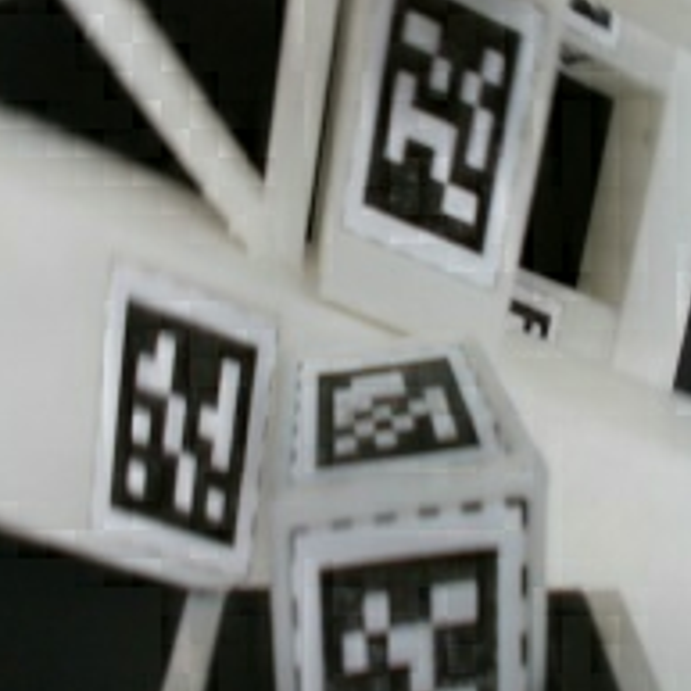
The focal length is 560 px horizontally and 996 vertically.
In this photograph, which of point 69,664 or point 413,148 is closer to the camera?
point 413,148

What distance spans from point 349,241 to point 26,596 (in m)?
0.164

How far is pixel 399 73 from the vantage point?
8.6 centimetres

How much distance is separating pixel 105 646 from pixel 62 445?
4.98 inches

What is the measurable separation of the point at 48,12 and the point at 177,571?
0.121 meters

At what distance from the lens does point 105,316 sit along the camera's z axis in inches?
3.53

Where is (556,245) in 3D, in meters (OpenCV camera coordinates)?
(0.074, -0.020, 0.196)

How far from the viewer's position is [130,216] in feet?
0.301

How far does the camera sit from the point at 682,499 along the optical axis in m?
0.097

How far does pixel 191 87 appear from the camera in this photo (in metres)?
0.102

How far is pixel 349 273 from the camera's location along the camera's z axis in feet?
0.297

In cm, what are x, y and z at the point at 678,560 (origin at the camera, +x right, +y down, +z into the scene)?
(5.9, 2.1, 9.9)

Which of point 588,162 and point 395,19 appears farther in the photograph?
point 588,162

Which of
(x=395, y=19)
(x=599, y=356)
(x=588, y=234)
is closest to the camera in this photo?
(x=395, y=19)

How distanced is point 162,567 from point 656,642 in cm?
8.8

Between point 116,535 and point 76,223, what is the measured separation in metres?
0.029

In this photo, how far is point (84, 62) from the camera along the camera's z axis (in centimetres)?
17.2

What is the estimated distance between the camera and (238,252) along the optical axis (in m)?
0.096

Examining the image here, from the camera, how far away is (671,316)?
16.8 cm

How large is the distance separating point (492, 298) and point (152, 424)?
0.185ft

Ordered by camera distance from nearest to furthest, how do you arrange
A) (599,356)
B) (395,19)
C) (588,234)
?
1. (395,19)
2. (599,356)
3. (588,234)

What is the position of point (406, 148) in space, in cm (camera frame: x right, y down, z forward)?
(1.0, -1.7, 8.8)

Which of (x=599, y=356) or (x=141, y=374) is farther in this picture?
(x=599, y=356)
